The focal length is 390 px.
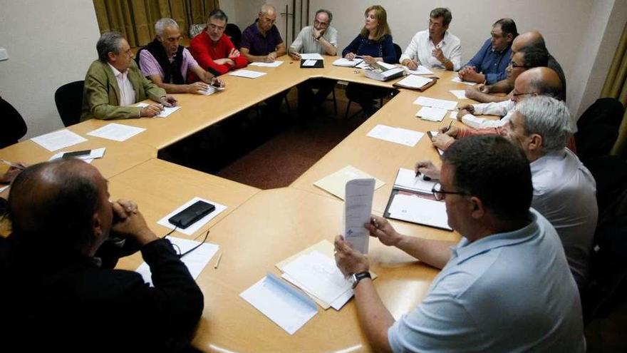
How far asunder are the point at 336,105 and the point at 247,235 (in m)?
4.13

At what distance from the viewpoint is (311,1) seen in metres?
5.56

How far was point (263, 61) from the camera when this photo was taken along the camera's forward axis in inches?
167

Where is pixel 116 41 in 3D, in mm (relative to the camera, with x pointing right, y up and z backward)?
(-1319, 906, -2586)

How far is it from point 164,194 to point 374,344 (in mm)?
1169

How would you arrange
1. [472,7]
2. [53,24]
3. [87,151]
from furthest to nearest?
[472,7] → [53,24] → [87,151]

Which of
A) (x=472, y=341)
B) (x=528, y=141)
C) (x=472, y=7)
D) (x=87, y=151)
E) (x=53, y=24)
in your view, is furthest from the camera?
(x=472, y=7)

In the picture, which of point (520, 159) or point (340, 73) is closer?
point (520, 159)

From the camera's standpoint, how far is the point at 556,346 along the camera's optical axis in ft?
2.92

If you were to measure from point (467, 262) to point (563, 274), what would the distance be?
23cm

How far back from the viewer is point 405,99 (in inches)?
125

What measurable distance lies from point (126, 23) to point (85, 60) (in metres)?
1.18

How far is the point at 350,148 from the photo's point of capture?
7.39 ft

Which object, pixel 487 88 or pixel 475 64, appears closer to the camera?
pixel 487 88

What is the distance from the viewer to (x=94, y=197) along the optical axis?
3.17ft

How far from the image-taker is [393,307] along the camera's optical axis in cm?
117

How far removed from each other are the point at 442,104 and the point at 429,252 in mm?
2006

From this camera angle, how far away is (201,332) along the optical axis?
1.07m

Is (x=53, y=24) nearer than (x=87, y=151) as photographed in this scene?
No

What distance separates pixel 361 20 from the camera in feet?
17.6

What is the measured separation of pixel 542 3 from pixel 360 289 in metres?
4.70

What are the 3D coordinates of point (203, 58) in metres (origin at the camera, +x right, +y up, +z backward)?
(-1.10, 1.18, -3.85)

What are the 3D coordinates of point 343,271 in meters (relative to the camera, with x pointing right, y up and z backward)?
(0.09, -0.30, -1.22)
